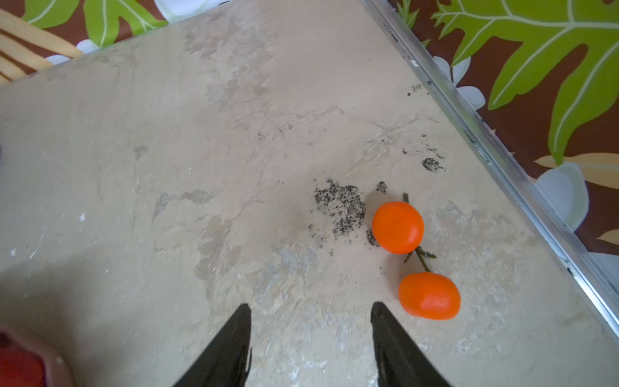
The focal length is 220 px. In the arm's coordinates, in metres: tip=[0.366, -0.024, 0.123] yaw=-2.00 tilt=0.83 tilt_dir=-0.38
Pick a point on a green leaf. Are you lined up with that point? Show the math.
Green leaf: at (553, 26)
Where the gripper would land if lowered vertically: (316, 299)
Gap right in the picture: about 0.224 m
Gap up in the picture: about 0.222 m
Picture right, in the arm's axes = (cos(yaw), sin(yaw)) = (cos(-2.00), sin(-2.00)) = (-0.416, -0.909)
Picture up, in the arm's axes = (-sin(yaw), cos(yaw)) = (0.909, -0.416)
Move = gap right * picture right + gap up * picture up = 0.224 * (-0.416, -0.909) + 0.222 * (0.909, -0.416) = (0.109, -0.296) m
New position = tip + move = (0.366, -0.024) + (0.109, -0.296) = (0.475, -0.320) m
Length of the move = sqrt(0.109^2 + (-0.296)^2) = 0.315 m
Lined up (within 0.02 m)? 0.315 >= 0.02, so no
